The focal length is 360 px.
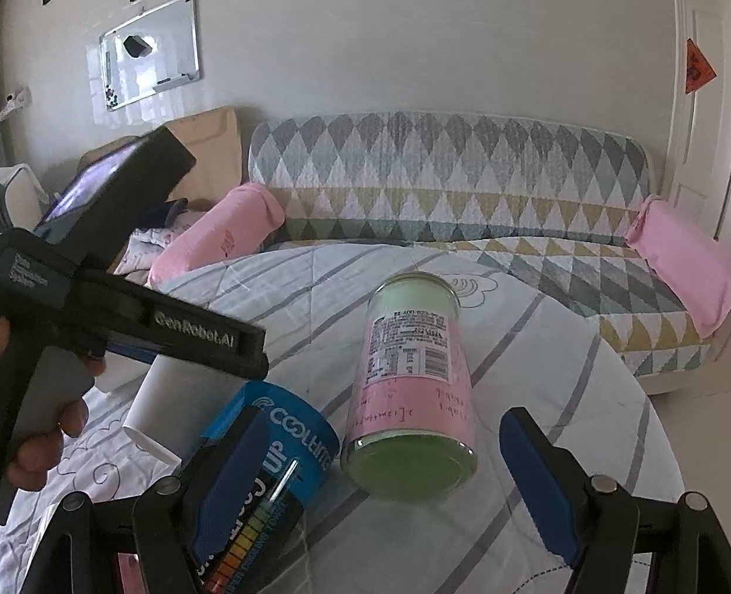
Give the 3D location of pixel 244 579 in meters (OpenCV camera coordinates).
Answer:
(-0.053, 0.116, 0.111)

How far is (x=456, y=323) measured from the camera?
217 millimetres

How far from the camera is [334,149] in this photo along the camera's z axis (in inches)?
47.28

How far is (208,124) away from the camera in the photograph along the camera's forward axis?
4.192 ft

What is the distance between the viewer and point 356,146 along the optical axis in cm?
119.3

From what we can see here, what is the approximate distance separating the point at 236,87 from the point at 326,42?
0.407 meters

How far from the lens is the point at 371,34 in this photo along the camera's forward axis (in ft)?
3.595

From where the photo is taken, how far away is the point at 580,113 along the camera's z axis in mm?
1146

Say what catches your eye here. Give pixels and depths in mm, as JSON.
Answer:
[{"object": "sofa", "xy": [449, 192], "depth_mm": 1195}, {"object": "blue can", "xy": [261, 497], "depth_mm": 132}]

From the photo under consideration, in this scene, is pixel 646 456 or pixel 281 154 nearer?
pixel 646 456

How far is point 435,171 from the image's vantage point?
1.181 metres

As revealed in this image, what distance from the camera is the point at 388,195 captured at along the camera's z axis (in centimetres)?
122.2

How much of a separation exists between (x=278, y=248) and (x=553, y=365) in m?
1.104

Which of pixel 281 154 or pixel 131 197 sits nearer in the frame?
pixel 131 197

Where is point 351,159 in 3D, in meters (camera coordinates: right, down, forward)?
(-0.051, -0.479, 1.200)

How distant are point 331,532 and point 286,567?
0.032 meters

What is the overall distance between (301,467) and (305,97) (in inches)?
55.73

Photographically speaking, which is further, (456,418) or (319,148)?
(319,148)
